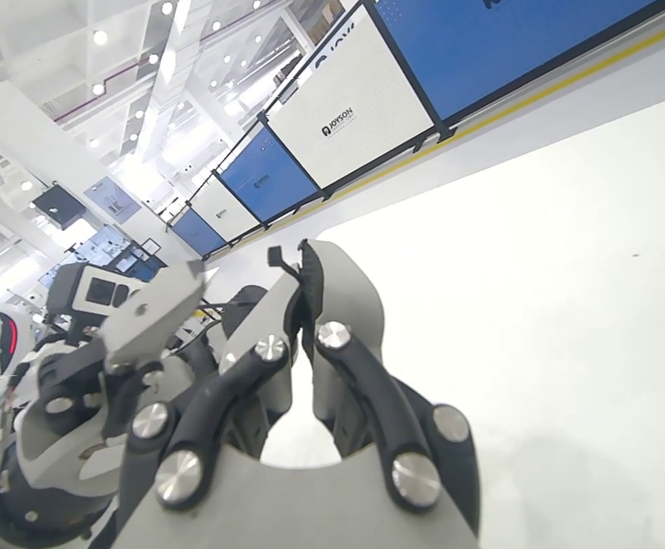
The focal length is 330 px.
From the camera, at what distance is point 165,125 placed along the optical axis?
6000 millimetres

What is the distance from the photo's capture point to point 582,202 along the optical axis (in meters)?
0.31

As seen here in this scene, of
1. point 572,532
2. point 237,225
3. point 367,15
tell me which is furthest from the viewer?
point 237,225

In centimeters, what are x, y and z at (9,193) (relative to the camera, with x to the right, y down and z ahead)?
(-546.6, -138.2, 472.4)

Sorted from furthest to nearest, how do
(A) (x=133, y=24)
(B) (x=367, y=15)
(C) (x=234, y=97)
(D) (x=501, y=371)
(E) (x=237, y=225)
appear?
(C) (x=234, y=97) > (A) (x=133, y=24) > (E) (x=237, y=225) > (B) (x=367, y=15) > (D) (x=501, y=371)

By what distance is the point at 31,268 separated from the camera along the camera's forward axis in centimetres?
458.2

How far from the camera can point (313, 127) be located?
266.9 cm

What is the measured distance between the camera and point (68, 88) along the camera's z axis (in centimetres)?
502.0

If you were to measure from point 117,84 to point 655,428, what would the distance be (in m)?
7.95

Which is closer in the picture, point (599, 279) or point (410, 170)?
point (599, 279)

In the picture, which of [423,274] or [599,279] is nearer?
[599,279]

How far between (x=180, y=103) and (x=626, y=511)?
7.55m

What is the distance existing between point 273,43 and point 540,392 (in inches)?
316.16

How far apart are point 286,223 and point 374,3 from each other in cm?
196.1

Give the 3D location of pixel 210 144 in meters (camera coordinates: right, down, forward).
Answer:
(-2.605, -2.811, 6.391)

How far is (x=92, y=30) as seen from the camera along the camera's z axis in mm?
4690

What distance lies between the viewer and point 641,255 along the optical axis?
0.809ft

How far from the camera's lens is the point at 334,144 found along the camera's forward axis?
106.96 inches

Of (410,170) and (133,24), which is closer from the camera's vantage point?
(410,170)

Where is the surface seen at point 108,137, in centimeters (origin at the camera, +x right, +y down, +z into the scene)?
(-440.7, -270.4, 567.0)

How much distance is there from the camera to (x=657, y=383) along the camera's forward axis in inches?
7.53

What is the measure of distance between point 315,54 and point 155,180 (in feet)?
17.26

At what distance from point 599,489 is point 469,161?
1911mm
